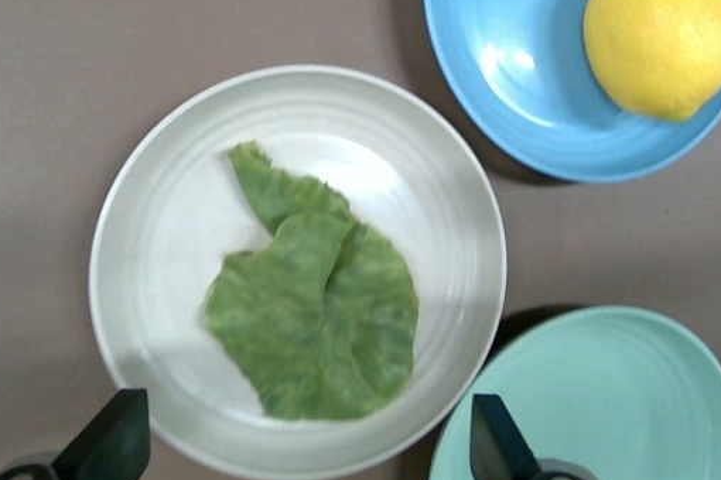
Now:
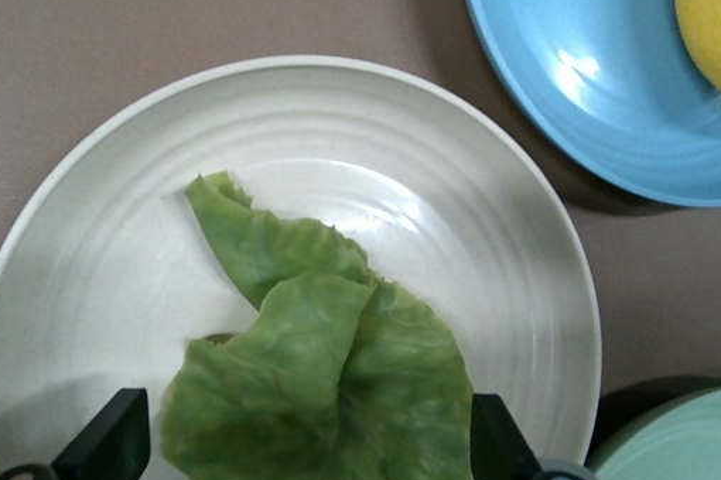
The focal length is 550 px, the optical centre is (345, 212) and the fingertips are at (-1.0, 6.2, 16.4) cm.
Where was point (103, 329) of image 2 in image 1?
[168, 243]
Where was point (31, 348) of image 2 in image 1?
[123, 254]
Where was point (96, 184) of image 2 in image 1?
[169, 146]
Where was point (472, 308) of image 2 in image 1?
[421, 245]
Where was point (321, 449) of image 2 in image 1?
[311, 331]
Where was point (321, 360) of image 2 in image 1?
[314, 270]
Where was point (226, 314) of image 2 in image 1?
[252, 237]
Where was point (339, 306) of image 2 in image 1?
[328, 235]
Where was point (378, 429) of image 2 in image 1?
[351, 322]
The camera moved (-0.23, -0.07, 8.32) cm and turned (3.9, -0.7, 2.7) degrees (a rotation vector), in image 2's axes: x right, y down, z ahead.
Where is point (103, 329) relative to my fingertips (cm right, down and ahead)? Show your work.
Match in image 1: (168, 243)
Lens distortion: small
Without the rotation = (168, 243) rotated by (-3.9, 0.7, -2.7) degrees = (177, 289)
Disparity in x = 177 - 103 = 74 px
Pixels from centre = 177 - 345 = -168 px
Depth = (focal length · move right - pixels from centre · move ahead) / disparity = (550 · (-0.23) - (-168) · 8.32) / 74 = (-126.5 - (-1397.76)) / 74 = 1271.26 / 74 = 17.2 cm
Right of the camera = (x - centre x) · depth / focal length = (103 - 345) · 17.2 / 550 = -7.6 cm
Down from the camera = (y - centre y) · depth / focal length = (329 - 212) · 17.2 / 550 = 3.7 cm
From the fingertips = (right, down, depth) - fingertips = (-7.6, 3.7, 17.2) - (-1.0, 6.2, 16.4) = (-6.6, -2.5, 0.8) cm
Is that point where the fingertips would close? no
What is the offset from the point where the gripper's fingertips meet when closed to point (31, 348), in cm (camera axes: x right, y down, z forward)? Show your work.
Match in image 1: (123, 254)
Lens distortion: small
Without the rotation = (123, 254) rotated by (-3.9, 0.7, -2.7) degrees = (132, 302)
Disparity in x = 132 - 31 = 101 px
Pixels from centre = 132 - 345 = -213 px
Depth = (focal length · move right - pixels from centre · move ahead) / disparity = (550 · (-0.23) - (-213) · 8.32) / 101 = (-126.5 - (-1772.16)) / 101 = 1645.66 / 101 = 16.3 cm
Right of the camera = (x - centre x) · depth / focal length = (31 - 345) · 16.3 / 550 = -9.3 cm
Down from the camera = (y - centre y) · depth / focal length = (348 - 212) · 16.3 / 550 = 4.0 cm
From the fingertips = (right, down, depth) - fingertips = (-9.3, 4.0, 16.3) - (-1.0, 6.2, 16.4) = (-8.3, -2.2, -0.1) cm
Is that point where the fingertips would close? no
